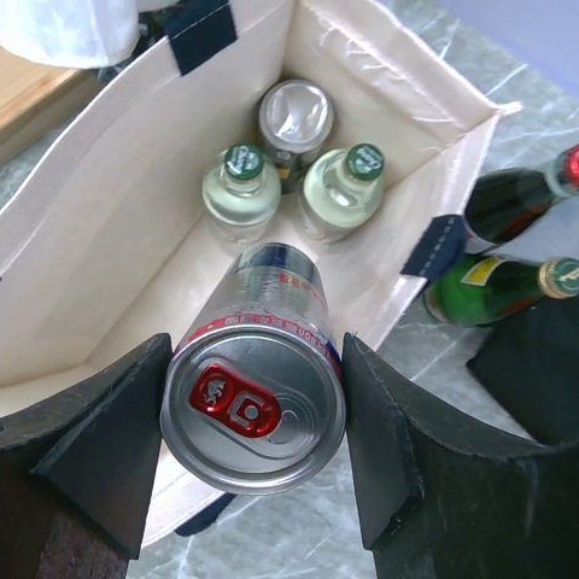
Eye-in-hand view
- width of the silver can near x=296, y=115: 5.3 cm
- measured distance the canvas bag near x=100, y=258 to the silver can near x=296, y=115: 17.9 cm
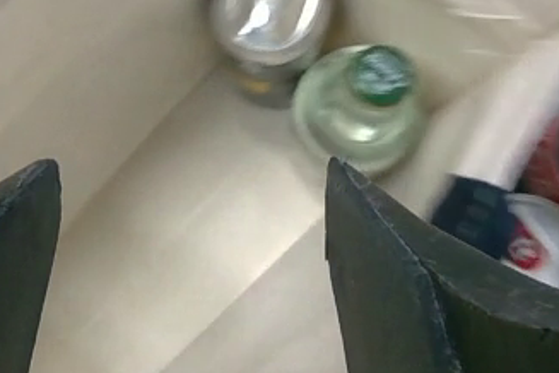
- width of the green Chang cap near x=380, y=71: 2.7 cm
- measured distance the green Chang cap near x=380, y=71 to the green-capped bottle near x=358, y=112: 3.0 cm
